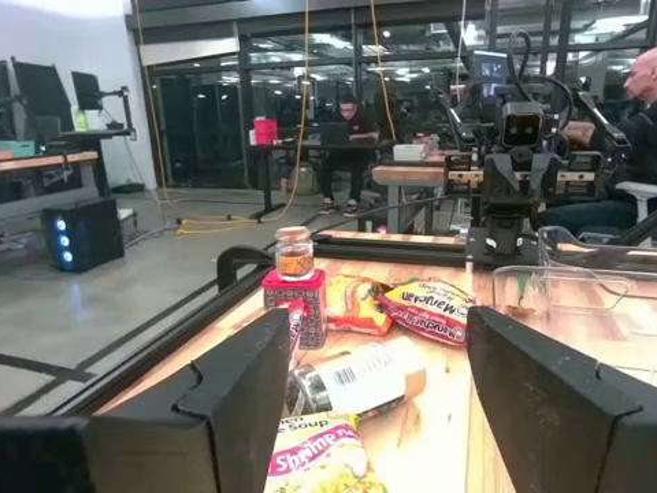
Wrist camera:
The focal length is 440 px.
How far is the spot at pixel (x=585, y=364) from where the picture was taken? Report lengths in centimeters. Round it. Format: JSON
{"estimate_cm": 7}

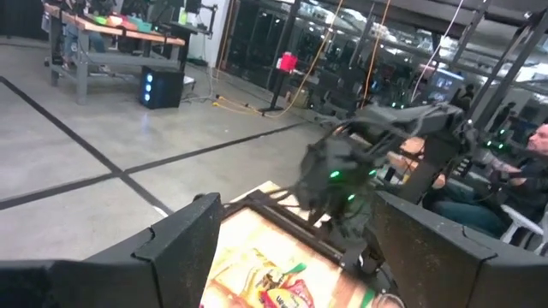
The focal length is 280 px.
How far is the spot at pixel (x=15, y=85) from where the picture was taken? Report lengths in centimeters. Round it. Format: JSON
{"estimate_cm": 302}

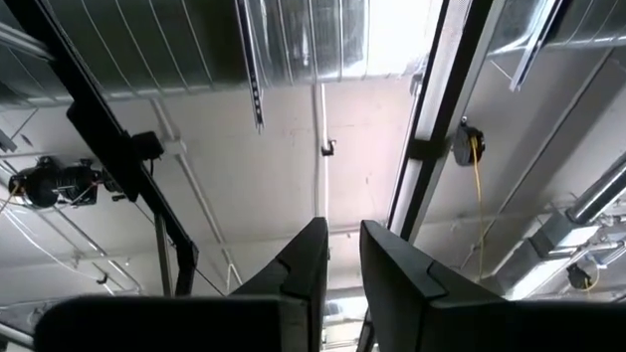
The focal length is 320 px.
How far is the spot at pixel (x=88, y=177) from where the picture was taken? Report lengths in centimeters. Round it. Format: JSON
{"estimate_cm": 164}

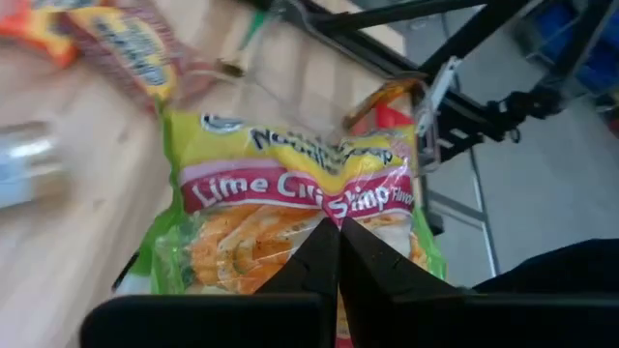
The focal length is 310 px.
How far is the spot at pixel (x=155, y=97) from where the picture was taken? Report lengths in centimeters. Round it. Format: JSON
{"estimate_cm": 32}

